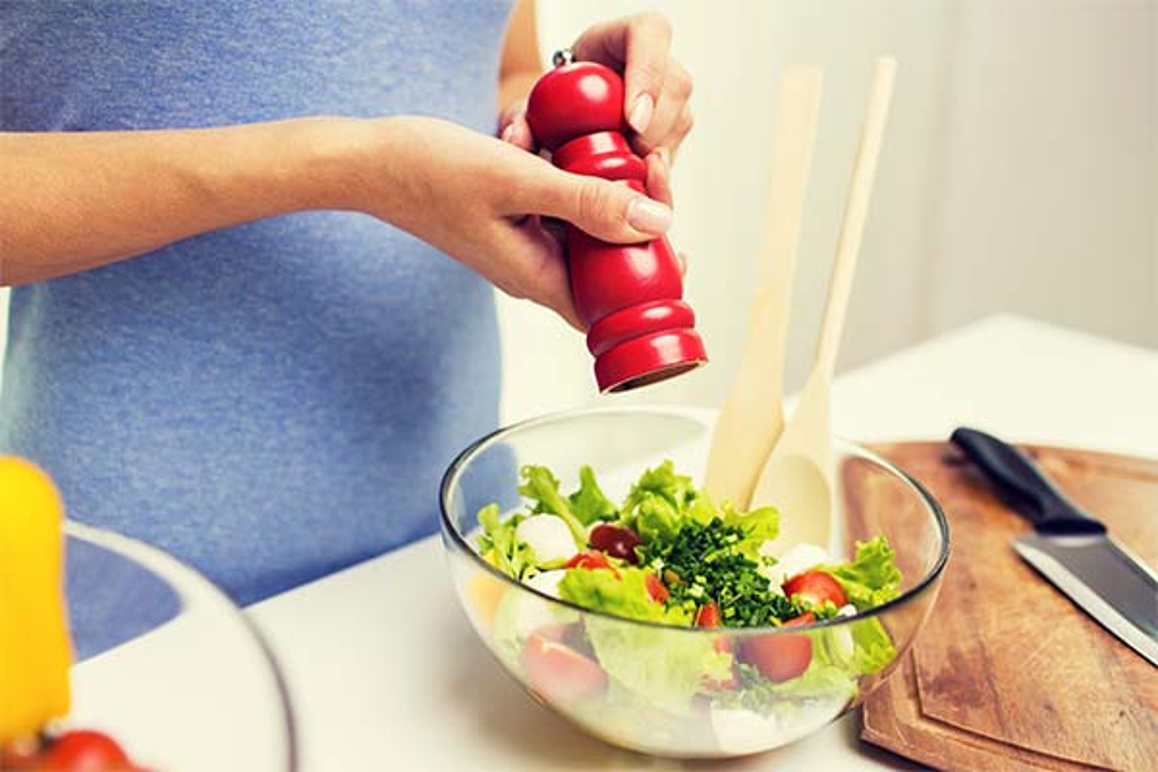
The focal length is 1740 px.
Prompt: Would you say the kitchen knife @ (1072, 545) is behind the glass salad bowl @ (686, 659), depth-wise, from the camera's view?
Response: yes

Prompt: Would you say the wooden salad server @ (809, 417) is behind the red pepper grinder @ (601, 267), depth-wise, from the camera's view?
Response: yes

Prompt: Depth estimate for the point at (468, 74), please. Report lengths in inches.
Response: 38.8 inches

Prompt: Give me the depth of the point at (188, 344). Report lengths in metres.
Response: 0.932 metres

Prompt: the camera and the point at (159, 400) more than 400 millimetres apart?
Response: yes

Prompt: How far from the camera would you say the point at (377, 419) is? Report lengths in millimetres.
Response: 992 millimetres

